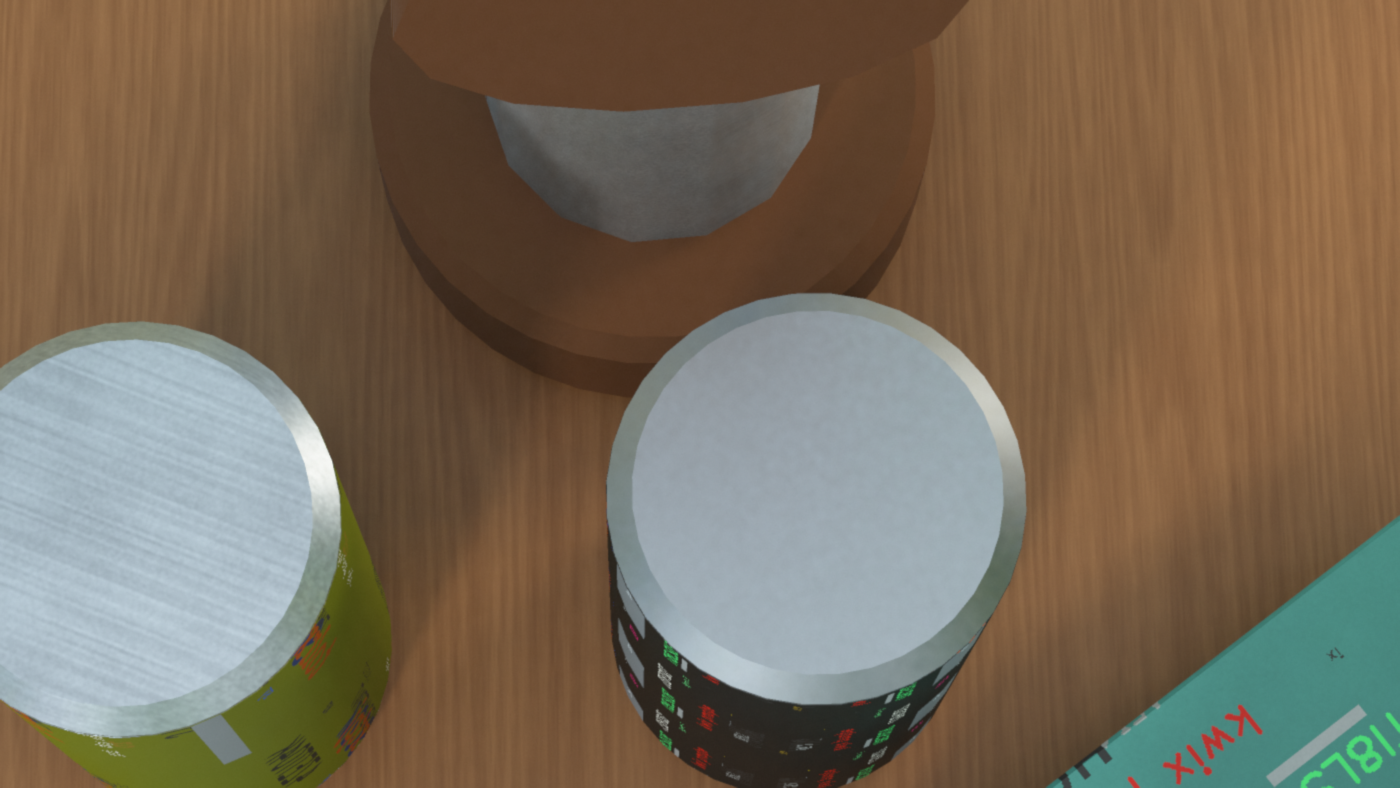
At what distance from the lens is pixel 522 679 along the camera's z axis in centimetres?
64.4

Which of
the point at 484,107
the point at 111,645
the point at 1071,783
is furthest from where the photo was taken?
the point at 484,107

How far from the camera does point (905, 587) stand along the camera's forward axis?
52.5 cm

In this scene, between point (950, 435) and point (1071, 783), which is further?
point (1071, 783)

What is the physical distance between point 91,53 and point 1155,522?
228 millimetres

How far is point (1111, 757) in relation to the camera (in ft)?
1.954

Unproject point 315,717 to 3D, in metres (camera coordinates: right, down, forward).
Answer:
(-0.065, 0.055, 0.577)

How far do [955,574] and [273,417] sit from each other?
0.109 m

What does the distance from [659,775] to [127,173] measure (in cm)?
15.8

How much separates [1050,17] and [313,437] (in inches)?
8.34

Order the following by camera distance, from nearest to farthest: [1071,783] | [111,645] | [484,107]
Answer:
[111,645] → [1071,783] → [484,107]

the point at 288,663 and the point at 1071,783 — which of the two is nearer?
the point at 288,663

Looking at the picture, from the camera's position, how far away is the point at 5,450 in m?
0.528

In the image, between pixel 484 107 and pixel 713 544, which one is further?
pixel 484 107

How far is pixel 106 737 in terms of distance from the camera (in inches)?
20.60

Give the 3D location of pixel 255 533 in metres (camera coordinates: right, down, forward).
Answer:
(-0.069, 0.022, 0.525)

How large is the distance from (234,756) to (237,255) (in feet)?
0.437

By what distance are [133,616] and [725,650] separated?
91 millimetres

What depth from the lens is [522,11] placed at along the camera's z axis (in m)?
0.467

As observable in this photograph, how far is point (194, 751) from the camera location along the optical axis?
0.546 meters

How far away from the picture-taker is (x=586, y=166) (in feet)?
1.945

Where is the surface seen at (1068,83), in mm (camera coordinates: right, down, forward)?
(73, -62, 674)

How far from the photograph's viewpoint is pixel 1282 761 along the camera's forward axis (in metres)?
0.596
